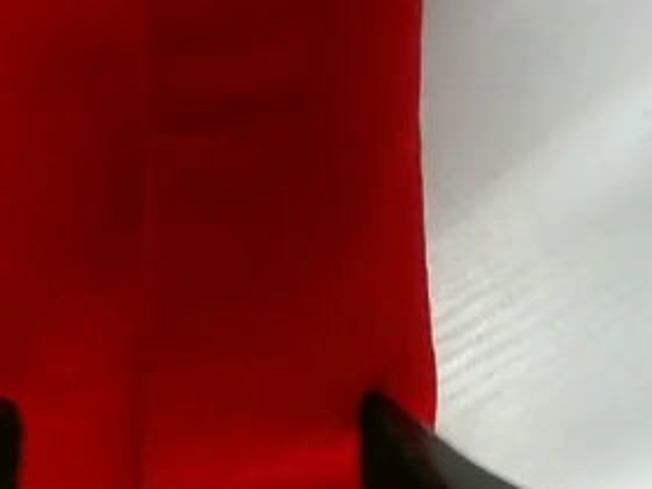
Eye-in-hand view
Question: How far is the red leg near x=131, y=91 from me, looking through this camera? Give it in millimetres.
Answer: 134

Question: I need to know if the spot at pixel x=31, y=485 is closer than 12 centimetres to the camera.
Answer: No.

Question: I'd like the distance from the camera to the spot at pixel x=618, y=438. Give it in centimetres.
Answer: 20.4

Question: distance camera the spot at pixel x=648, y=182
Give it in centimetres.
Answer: 17.5

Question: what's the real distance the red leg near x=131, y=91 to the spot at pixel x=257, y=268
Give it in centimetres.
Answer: 3.6

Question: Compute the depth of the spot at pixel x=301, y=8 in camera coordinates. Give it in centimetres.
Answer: 13.4

